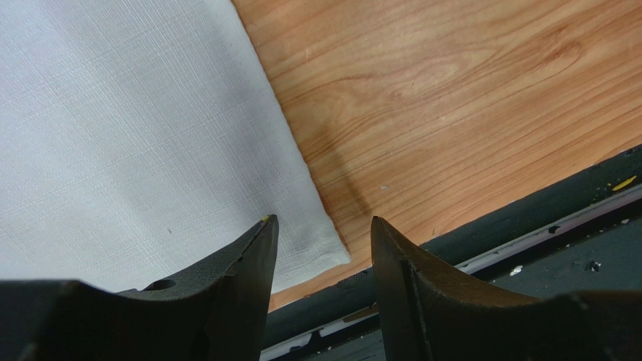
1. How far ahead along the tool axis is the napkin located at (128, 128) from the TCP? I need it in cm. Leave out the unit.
2.2
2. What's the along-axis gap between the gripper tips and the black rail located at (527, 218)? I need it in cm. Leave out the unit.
2.1
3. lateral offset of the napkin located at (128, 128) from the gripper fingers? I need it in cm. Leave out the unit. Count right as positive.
-8.1
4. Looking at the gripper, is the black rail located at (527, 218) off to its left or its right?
right
